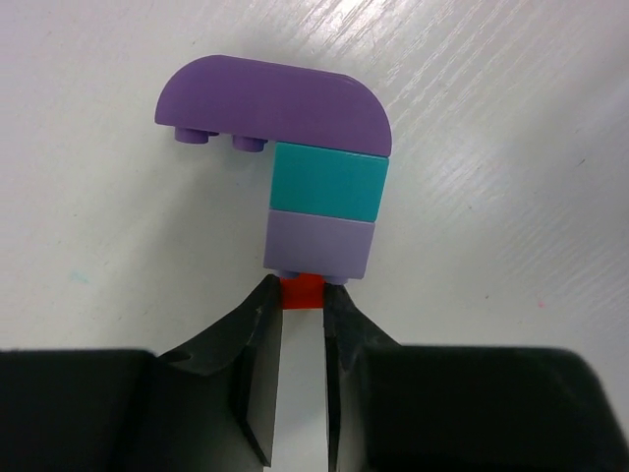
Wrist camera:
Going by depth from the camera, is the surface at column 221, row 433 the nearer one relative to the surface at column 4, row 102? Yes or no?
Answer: yes
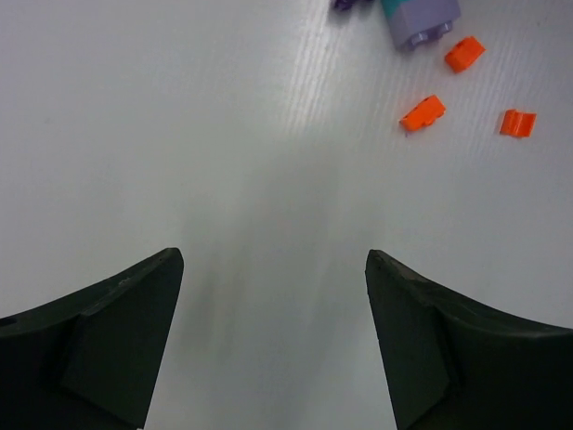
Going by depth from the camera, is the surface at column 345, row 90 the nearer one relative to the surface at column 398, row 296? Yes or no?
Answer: no
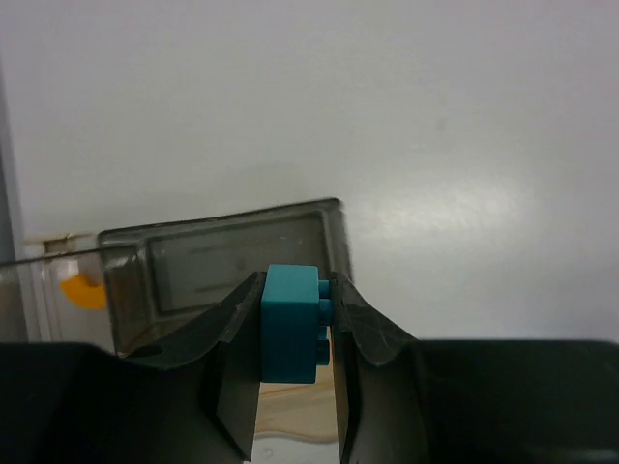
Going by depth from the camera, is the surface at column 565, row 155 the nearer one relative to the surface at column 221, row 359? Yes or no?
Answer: no
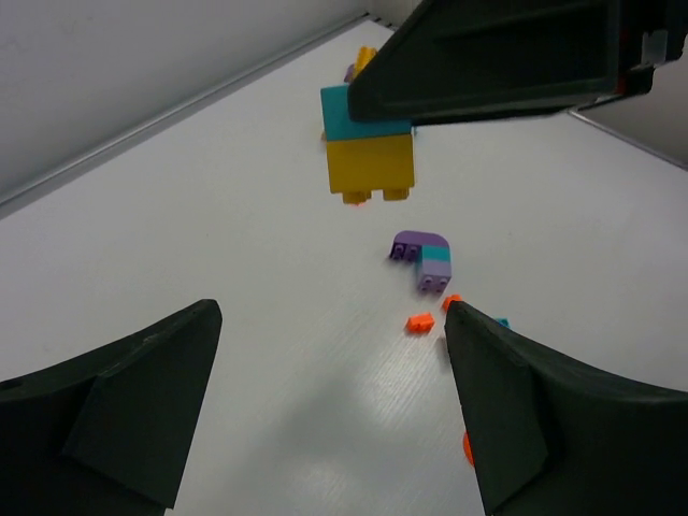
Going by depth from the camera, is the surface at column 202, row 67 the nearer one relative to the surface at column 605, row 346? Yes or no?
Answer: no
